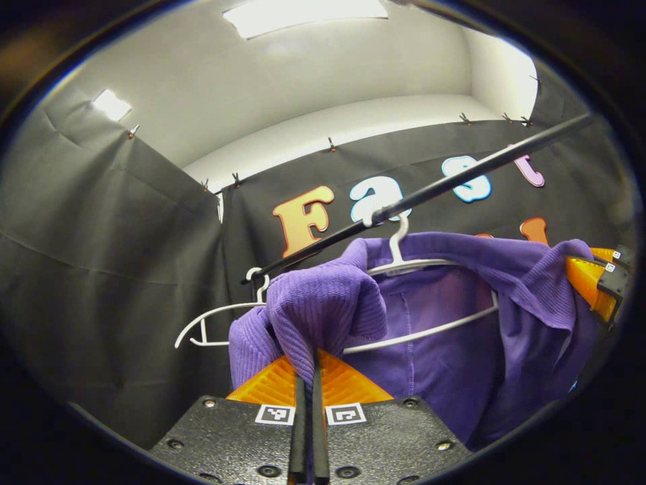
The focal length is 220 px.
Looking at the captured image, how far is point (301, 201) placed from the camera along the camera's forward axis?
3.017 feet

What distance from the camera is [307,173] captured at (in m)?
0.99

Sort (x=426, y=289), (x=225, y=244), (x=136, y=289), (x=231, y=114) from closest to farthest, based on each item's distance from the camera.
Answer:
(x=426, y=289) < (x=136, y=289) < (x=225, y=244) < (x=231, y=114)

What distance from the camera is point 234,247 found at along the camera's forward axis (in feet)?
3.13

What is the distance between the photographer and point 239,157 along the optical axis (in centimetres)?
206.4

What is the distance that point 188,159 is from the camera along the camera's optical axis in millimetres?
2093

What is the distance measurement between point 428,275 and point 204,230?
0.96m

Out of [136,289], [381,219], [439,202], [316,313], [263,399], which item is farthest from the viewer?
[439,202]

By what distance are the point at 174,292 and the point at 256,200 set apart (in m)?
0.64

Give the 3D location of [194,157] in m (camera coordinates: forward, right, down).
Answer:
(2.125, -1.561, -1.198)

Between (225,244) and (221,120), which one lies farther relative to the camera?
(221,120)

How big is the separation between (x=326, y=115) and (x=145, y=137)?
1979mm

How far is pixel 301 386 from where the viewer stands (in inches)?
3.31

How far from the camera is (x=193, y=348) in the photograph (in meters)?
0.56

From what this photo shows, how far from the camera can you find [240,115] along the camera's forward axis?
5.688 ft

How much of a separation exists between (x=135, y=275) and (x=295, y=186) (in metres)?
0.79

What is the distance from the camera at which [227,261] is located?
3.095ft

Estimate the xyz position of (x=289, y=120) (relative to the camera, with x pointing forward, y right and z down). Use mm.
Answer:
(2019, -355, -1534)

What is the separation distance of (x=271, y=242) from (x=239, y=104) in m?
1.77

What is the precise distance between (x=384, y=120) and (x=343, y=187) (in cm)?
155.1

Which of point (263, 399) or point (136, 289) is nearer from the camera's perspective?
point (263, 399)

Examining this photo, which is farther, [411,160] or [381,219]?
[411,160]

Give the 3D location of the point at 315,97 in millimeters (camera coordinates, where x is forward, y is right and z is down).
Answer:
(1752, -52, -1703)
